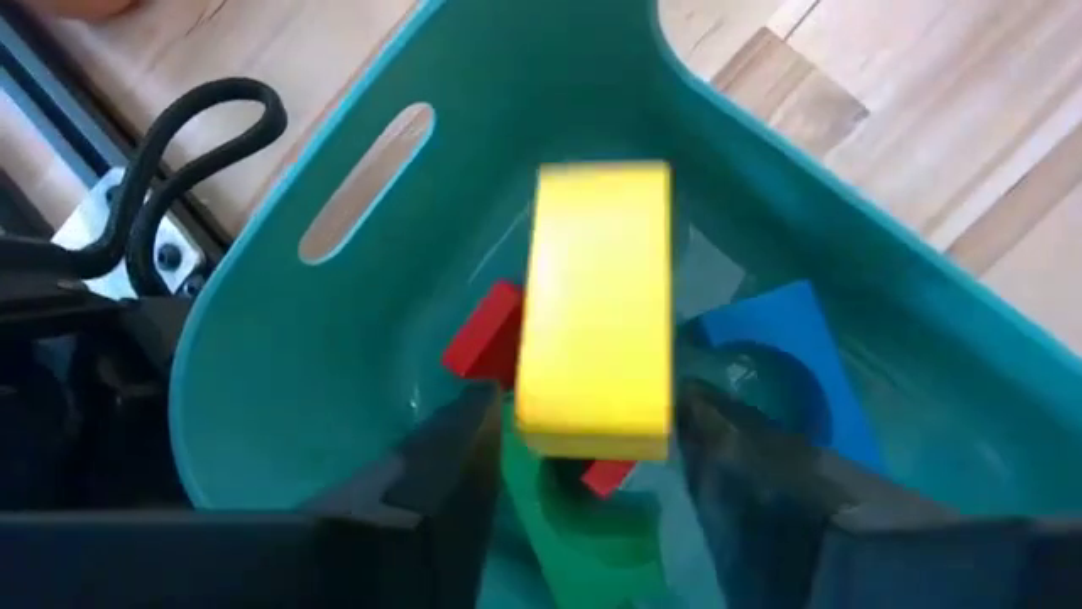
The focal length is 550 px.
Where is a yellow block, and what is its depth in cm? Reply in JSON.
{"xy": [595, 305], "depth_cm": 11.1}
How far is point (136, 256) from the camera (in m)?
0.16
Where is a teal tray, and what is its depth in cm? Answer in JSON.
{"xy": [795, 220], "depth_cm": 14.6}
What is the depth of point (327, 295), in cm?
14.9
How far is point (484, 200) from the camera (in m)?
0.17
